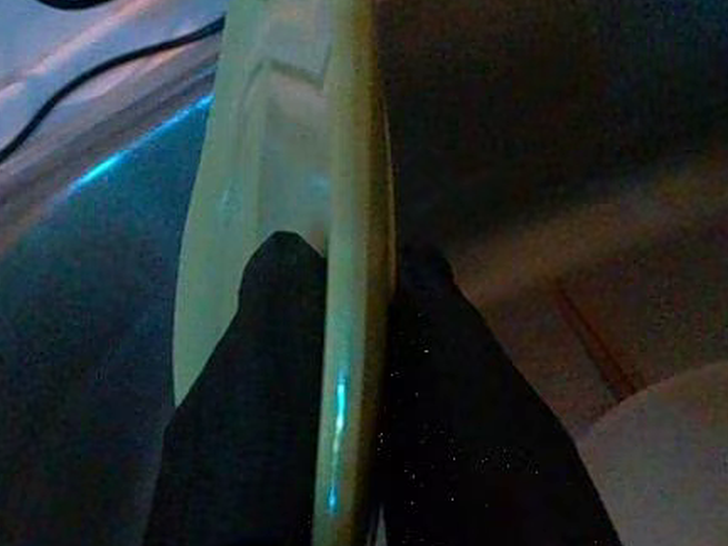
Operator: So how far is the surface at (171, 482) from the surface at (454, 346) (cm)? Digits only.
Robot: 3
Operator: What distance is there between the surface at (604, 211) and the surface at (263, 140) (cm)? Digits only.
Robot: 24
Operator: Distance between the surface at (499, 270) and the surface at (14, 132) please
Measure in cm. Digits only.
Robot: 29
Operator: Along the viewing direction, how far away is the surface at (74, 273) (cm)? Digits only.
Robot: 32
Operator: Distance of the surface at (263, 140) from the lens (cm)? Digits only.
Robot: 14
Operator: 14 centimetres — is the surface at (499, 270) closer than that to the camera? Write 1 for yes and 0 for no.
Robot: 0
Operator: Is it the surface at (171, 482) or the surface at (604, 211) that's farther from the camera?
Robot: surface at (604, 211)
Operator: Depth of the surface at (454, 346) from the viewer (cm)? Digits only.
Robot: 7
